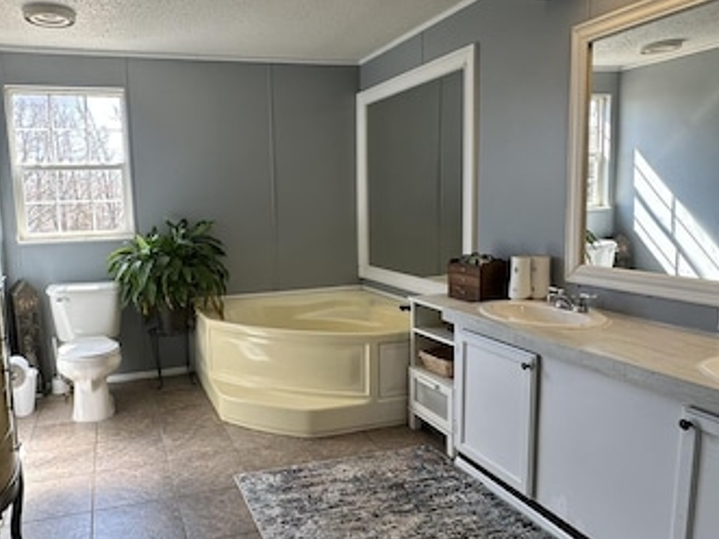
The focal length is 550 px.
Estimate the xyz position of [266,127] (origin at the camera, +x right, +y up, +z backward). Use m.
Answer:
(-0.80, 1.14, -4.38)

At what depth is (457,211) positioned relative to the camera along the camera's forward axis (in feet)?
11.9

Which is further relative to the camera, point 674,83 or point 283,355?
point 283,355

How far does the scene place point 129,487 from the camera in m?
2.61

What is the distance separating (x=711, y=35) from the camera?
7.48 ft

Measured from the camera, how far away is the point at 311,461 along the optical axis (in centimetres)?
301

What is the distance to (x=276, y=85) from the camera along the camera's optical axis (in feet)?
14.4

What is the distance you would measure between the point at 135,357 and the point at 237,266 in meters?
1.11

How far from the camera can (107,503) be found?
2.46 metres

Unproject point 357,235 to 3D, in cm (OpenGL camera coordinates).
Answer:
(-8, 28, -481)

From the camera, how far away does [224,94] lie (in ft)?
13.9

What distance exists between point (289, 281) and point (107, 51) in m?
2.26

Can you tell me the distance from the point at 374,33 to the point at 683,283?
8.35 feet

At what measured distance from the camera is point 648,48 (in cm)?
249

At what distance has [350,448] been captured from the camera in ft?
10.5

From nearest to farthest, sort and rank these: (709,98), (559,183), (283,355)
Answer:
(709,98)
(559,183)
(283,355)

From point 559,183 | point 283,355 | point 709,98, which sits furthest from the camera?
point 283,355

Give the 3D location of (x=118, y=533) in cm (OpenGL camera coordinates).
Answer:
(-107, -116, -224)

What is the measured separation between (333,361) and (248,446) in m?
0.72

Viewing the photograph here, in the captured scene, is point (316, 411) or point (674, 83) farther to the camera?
point (316, 411)

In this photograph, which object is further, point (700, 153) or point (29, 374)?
point (29, 374)

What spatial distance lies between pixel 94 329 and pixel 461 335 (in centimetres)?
260

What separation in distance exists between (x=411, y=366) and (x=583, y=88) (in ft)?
5.70
